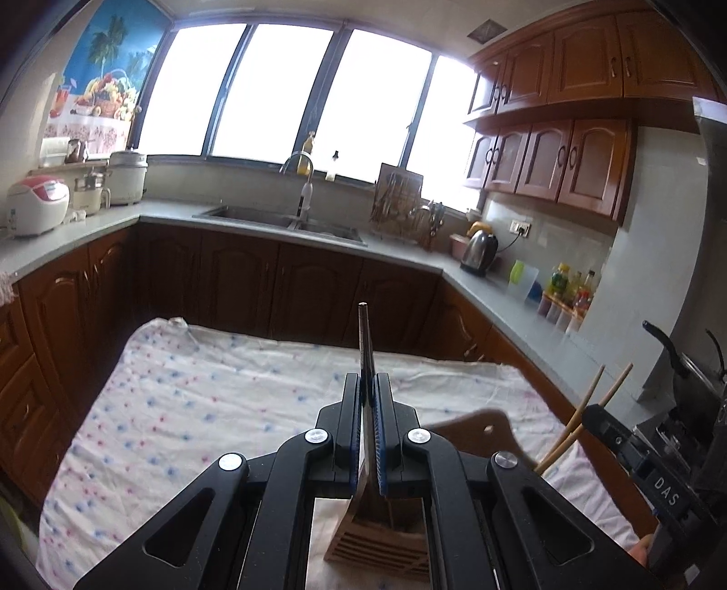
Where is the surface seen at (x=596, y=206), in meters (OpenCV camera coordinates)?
(0.798, -0.365, 0.681)

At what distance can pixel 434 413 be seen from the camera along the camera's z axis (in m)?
0.415

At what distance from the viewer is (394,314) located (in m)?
1.303

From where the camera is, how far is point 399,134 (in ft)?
5.210

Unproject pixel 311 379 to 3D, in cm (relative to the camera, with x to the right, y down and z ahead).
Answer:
(-8.7, 10.4, 41.0)

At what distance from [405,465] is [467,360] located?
94.0 cm

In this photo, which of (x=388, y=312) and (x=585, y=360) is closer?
(x=585, y=360)

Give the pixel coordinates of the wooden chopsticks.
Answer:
(616, 390)

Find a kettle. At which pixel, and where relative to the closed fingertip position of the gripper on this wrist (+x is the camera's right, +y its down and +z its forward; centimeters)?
(480,250), offset (54.8, -33.1, 114.5)

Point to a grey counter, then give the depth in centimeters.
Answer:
(409, 254), 130.0 centimeters

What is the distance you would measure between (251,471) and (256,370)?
13.97 inches

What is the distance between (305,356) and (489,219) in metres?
1.805

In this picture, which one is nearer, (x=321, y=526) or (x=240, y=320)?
(x=321, y=526)

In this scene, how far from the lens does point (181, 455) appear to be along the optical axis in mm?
225

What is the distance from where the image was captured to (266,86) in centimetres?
129.9

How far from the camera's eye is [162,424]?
0.813ft

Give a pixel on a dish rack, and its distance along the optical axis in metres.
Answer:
[400,200], 1.431 metres

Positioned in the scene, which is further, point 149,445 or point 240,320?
point 240,320

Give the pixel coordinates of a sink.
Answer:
(282, 223)

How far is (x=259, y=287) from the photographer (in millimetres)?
1135

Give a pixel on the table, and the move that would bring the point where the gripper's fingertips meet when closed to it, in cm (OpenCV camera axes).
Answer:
[191, 409], offset (-22.4, 9.0, 15.7)

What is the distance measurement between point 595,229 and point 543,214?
41.5 cm

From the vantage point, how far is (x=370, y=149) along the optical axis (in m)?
1.607
